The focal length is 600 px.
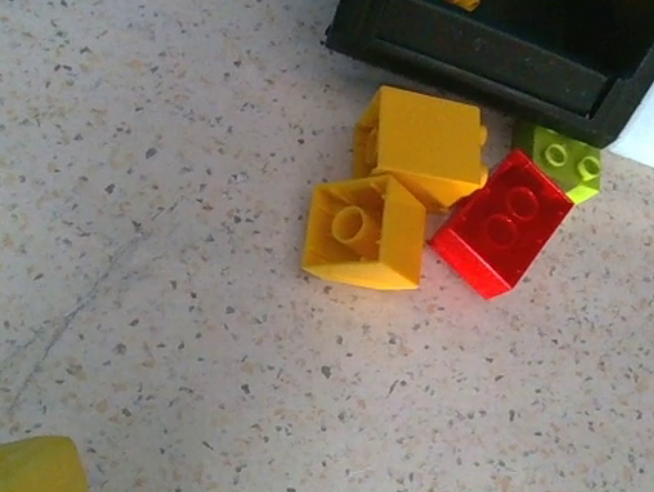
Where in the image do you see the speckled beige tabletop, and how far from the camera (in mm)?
[106, 222], 202 mm

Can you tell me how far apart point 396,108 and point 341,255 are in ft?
0.178

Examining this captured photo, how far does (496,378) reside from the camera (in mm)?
221

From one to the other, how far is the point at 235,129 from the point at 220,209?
0.032 metres

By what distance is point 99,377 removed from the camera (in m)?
0.188

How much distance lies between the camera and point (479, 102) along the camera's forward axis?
0.741 ft

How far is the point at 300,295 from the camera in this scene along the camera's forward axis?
0.692 ft

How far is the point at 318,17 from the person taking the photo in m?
0.245

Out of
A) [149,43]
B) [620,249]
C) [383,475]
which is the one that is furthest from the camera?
[620,249]

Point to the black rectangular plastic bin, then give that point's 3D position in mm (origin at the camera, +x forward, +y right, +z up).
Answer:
(490, 37), at (211, 59, 75)

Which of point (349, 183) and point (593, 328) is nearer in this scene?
point (349, 183)

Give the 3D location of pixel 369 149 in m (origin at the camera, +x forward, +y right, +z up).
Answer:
(0.213, 0.015, 0.034)

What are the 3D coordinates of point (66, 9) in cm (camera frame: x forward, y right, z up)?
(21.9, -9.3, 8.4)

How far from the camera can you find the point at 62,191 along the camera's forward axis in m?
0.201

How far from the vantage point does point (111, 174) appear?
0.677 ft

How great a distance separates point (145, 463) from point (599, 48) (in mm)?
227

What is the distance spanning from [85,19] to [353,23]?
0.317ft

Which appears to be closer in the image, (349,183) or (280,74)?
(349,183)

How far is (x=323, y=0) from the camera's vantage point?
0.248m
